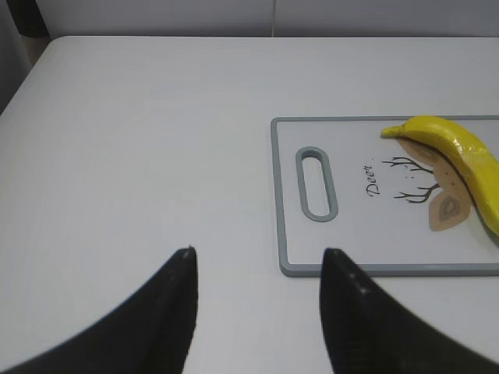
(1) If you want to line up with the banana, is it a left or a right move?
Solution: right
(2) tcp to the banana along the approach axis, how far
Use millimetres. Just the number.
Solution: 322
